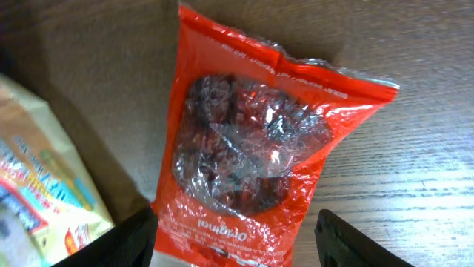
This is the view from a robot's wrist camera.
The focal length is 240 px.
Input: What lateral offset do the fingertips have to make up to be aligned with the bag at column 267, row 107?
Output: 16 mm to the right.
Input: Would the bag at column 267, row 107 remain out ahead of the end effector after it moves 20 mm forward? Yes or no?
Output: Yes.
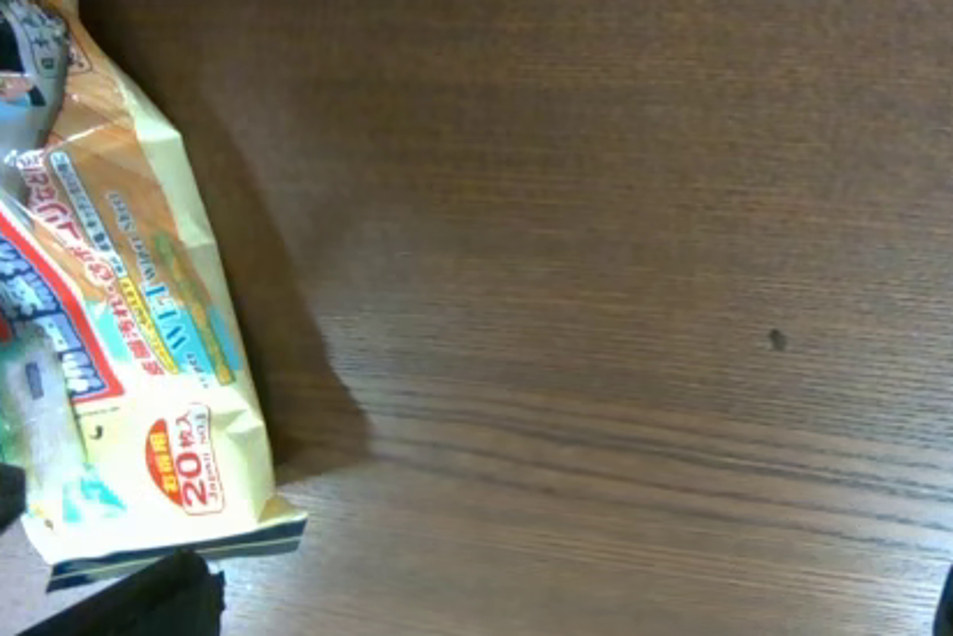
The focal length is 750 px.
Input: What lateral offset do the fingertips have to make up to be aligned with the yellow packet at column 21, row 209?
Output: 167 mm to the left.
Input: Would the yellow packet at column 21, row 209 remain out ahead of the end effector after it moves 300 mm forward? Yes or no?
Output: No.
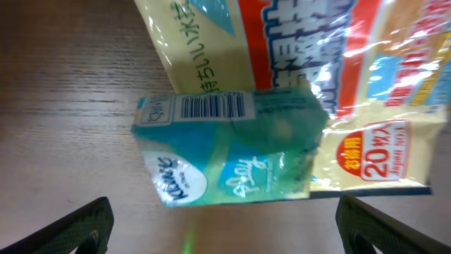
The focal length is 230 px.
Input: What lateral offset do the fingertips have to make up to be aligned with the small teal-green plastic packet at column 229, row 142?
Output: 2 mm to the right.
